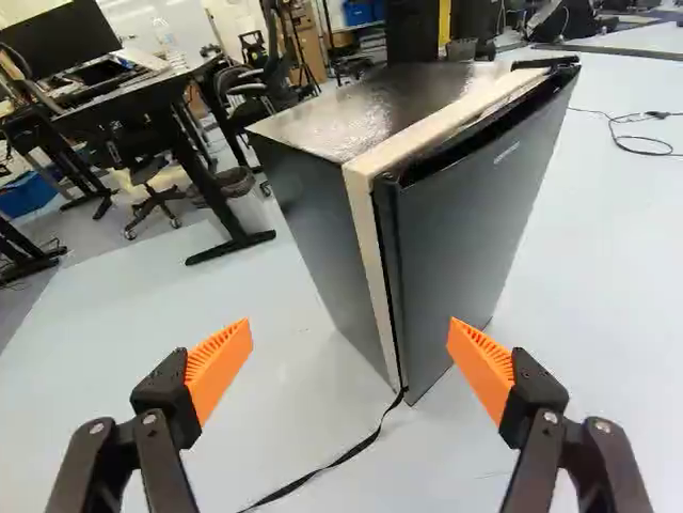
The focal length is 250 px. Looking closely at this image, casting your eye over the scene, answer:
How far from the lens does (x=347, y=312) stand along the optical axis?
2.424 ft

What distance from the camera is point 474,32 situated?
3438 millimetres

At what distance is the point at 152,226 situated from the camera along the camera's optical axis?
2.00 meters

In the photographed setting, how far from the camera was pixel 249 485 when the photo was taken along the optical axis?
29.15 inches

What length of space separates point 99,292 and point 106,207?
1439mm

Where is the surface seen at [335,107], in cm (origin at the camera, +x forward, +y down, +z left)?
(49.1, -30.8, 3.2)

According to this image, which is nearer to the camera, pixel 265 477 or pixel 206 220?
pixel 265 477

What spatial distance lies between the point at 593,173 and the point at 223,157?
310.5cm

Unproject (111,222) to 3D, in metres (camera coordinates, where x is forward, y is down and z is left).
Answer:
(2.206, -0.389, 2.116)

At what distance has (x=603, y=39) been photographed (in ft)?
10.97

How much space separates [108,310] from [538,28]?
5950 mm

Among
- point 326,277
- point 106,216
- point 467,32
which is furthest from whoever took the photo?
point 467,32

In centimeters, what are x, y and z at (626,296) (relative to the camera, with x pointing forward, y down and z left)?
(94.5, 11.2, -104.3)

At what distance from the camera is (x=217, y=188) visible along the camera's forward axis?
4.259 feet

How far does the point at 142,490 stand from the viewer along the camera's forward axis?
771 millimetres

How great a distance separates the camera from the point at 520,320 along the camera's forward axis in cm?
95.1

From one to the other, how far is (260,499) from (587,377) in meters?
1.05

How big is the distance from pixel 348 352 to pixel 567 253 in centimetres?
105.3

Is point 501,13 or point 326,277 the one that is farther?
point 501,13

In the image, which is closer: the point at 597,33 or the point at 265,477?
the point at 265,477

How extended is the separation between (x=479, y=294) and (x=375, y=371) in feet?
1.47

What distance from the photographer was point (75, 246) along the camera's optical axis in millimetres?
2044

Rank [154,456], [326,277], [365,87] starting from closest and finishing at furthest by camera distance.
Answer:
[154,456], [365,87], [326,277]
